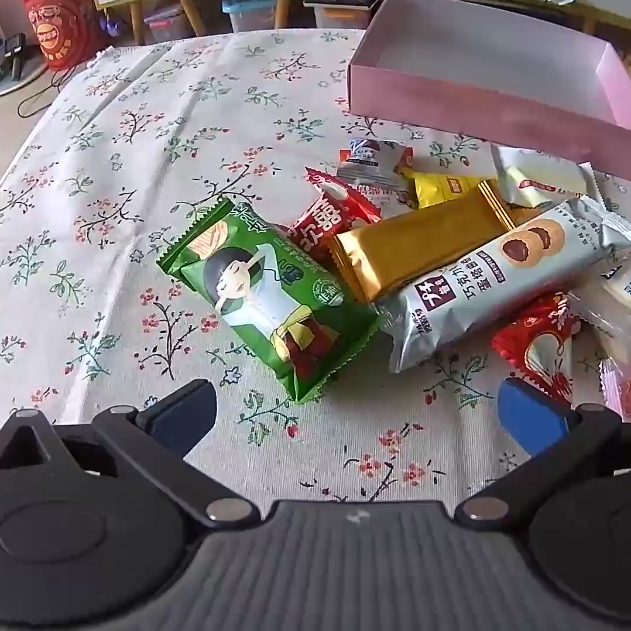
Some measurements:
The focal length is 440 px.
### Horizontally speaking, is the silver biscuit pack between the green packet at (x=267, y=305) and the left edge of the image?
no

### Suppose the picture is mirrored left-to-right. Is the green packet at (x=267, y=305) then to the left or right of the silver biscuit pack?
right

